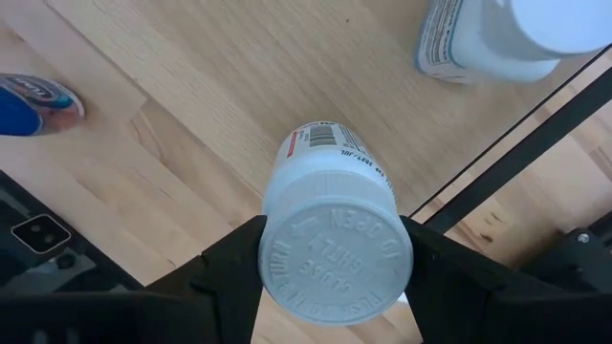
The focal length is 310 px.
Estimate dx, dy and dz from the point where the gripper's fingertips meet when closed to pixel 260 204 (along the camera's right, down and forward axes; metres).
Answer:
(-0.058, 0.015, 0.243)

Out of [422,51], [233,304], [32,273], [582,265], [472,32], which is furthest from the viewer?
[32,273]

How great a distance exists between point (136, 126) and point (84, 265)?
0.192 meters

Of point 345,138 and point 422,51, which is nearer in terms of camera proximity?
point 345,138

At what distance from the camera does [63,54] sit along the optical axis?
1.070 feet

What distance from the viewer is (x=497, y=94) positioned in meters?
0.164

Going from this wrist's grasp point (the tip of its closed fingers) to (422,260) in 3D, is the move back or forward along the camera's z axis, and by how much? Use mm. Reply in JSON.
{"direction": "back", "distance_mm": 25}

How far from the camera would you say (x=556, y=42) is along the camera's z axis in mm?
87

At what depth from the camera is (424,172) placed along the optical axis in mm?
179

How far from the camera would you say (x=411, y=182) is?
0.181 metres

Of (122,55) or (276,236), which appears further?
(122,55)

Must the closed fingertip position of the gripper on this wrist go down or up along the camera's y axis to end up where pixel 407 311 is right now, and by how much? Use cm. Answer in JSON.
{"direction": "down", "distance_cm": 14.8}

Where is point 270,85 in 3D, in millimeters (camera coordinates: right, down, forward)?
(-18, -49, 173)

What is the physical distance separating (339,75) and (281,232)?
0.113 meters

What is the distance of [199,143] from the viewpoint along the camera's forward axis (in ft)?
1.115

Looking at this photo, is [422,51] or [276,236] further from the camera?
[422,51]

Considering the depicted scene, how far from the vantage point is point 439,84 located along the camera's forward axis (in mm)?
166

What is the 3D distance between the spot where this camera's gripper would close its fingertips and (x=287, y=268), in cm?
2.9

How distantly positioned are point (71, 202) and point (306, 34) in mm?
366

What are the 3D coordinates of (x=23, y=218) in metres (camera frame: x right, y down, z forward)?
(-0.317, 0.050, 0.350)

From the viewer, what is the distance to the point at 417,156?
0.177m

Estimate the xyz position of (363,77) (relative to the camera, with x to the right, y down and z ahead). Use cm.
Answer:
(3.3, -5.2, 16.8)

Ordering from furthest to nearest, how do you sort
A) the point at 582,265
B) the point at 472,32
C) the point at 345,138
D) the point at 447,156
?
1. the point at 582,265
2. the point at 447,156
3. the point at 345,138
4. the point at 472,32

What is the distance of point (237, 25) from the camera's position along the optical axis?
16.6 centimetres

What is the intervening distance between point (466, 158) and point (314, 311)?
0.133m

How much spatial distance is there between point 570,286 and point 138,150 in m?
0.460

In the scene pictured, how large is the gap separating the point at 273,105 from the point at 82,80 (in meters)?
0.278
